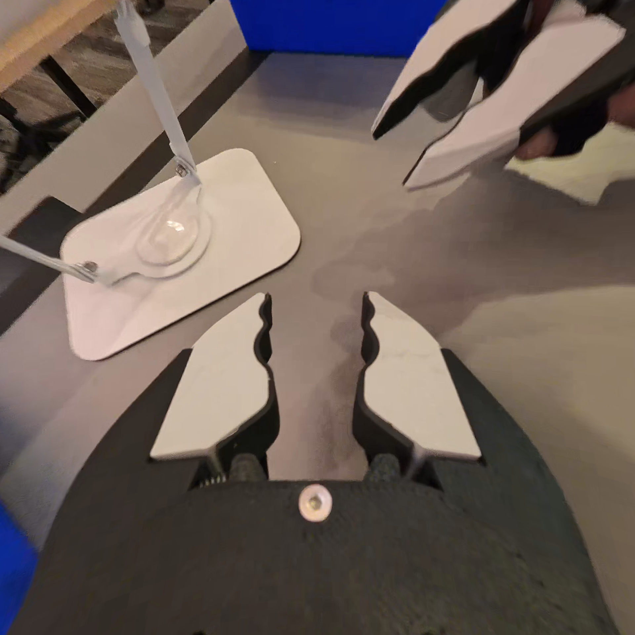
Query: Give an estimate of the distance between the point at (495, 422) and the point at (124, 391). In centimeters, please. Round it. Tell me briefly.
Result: roughly 25 cm
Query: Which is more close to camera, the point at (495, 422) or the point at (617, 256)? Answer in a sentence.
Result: Pretty sure it's the point at (495, 422).
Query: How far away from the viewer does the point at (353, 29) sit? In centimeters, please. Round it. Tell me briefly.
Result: Around 30 cm.
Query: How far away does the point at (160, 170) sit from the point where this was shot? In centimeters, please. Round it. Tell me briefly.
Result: Close to 31 cm.
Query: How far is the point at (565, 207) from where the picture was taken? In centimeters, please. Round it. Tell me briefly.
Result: About 21 cm.
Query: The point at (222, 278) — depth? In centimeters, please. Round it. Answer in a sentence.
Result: It's about 24 cm away.
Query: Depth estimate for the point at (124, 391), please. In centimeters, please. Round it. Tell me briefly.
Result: Approximately 22 cm.
